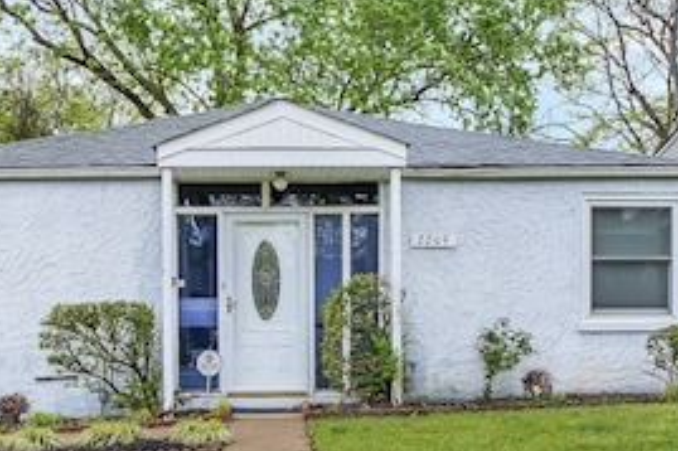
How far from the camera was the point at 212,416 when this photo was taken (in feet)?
27.2

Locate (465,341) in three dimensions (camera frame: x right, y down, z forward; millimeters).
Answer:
(1506, 1436, 9656)

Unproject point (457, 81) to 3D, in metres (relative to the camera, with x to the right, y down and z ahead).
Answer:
(2.80, -3.42, 20.23)

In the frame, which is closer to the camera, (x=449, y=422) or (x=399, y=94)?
(x=449, y=422)

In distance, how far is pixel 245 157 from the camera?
8.77 metres

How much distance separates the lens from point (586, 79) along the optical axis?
2571 cm

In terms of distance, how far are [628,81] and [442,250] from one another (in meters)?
19.1

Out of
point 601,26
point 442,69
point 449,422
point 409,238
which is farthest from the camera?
point 601,26

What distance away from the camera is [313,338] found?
31.5 ft

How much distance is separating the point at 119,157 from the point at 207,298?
201 cm

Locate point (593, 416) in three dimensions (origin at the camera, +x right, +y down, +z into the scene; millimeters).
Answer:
(2445, 1879, 7721)

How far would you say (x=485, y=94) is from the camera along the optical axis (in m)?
20.3

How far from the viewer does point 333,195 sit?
9.85m

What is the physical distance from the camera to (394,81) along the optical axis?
20286 mm

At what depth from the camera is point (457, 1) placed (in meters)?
20.1

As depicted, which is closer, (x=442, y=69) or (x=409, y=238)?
(x=409, y=238)

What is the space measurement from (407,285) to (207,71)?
41.3ft

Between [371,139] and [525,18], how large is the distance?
42.4 ft

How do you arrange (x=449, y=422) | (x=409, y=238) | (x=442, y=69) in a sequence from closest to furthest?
(x=449, y=422) → (x=409, y=238) → (x=442, y=69)

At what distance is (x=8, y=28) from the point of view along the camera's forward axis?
66.4ft

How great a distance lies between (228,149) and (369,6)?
1169 centimetres

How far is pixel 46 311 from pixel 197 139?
2.70 meters
